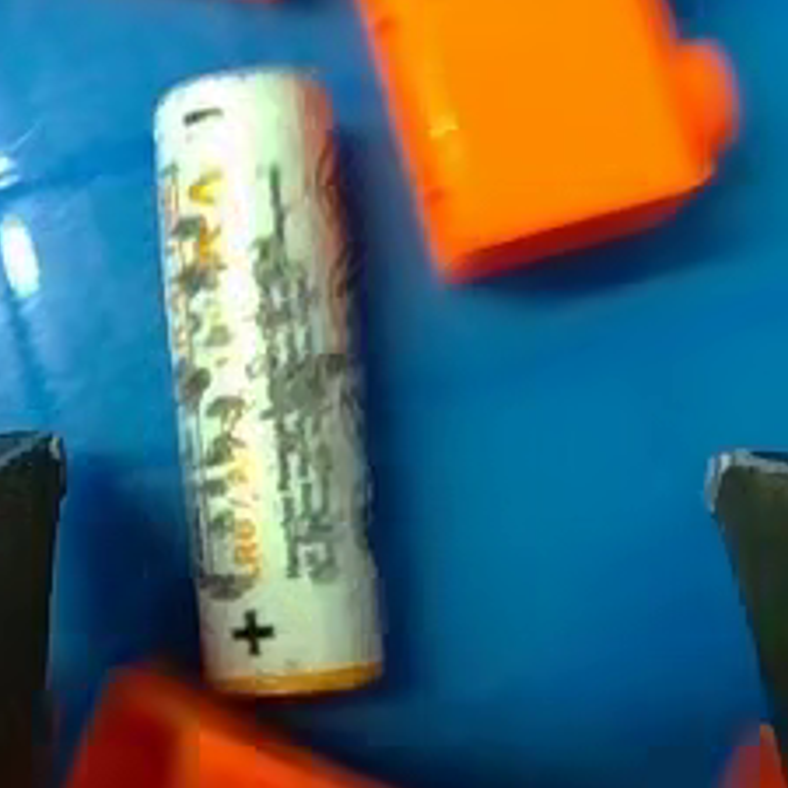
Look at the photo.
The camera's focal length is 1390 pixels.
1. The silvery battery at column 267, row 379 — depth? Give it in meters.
0.100 m
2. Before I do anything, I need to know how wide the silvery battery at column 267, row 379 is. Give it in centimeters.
1.4 cm
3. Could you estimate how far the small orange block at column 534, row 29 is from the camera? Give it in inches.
3.9 in
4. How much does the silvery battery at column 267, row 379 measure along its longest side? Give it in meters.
0.046 m
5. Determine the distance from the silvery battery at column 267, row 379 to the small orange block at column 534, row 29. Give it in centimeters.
3.2 cm
